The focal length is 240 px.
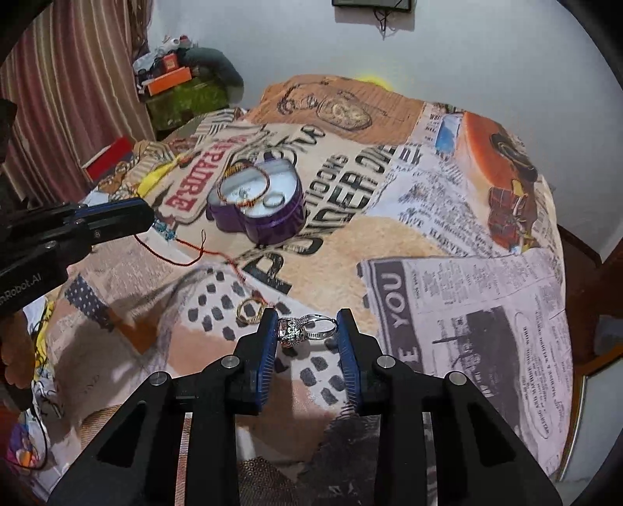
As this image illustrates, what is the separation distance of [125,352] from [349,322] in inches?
5.83

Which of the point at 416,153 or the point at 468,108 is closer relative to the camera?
the point at 416,153

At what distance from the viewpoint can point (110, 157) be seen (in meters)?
0.820

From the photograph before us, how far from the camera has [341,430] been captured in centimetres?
10.3

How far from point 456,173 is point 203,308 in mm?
397

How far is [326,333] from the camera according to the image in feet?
0.452

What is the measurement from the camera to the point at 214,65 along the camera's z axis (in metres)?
1.086

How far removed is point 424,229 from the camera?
19.9 centimetres

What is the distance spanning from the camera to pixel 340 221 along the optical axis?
22.2 centimetres

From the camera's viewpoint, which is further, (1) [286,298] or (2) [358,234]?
(2) [358,234]

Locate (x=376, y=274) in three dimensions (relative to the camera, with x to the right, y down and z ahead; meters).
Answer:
(0.053, 0.012, 0.169)

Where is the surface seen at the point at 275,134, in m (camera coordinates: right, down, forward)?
(-0.052, -0.225, 0.399)

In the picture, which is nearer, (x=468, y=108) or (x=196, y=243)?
(x=196, y=243)

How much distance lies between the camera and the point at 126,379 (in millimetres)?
107

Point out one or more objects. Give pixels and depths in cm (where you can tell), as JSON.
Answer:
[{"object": "striped curtain", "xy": [58, 78]}, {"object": "purple heart-shaped tin", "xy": [273, 230], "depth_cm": 20.9}, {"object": "jewelled silver rings", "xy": [308, 331]}, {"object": "red thread bracelet", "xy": [187, 253]}, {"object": "gold ring", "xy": [249, 310]}]

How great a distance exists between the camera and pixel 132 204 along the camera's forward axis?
0.374 ft

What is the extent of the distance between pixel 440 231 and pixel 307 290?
0.142m

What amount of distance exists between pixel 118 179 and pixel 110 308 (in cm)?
79.8
